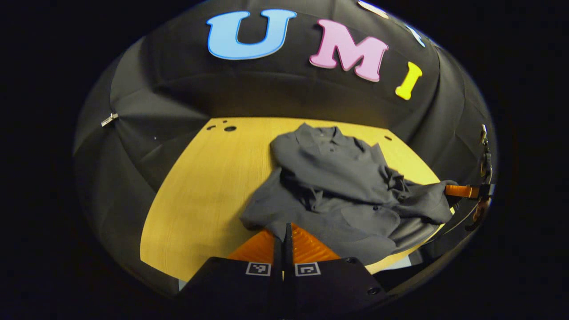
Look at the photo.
**Question:** Distance of the grey shirt seen at column 338, row 178 relative to pixel column 250, row 94 in centimeters? Leave out the unit.
**Answer:** 51.8

**Question:** Pixel column 188, row 215 and pixel column 220, row 179: distance in centimeters? Leave out the unit.
**Answer:** 12.5

**Question:** How far into the scene is the grey shirt seen at column 338, row 178, counting from the camera in centimeters? Leave out the unit.
**Answer:** 29.6

**Question:** Let me know the depth of pixel column 240, row 187. Measure in centimeters. Leave out the unit.
**Answer:** 30.2

**Question:** Depth estimate for pixel column 226, row 206, please. Measure in centimeters. Leave out the unit.
**Answer:** 25.7

**Question:** Report the depth value at pixel column 335, row 207. Measure in centimeters. Leave out the unit.
**Answer:** 26.3

**Question:** how far away is pixel column 256, row 158 from pixel column 240, row 187
Measure in centimeters. Leave out the unit.
**Answer:** 12.0

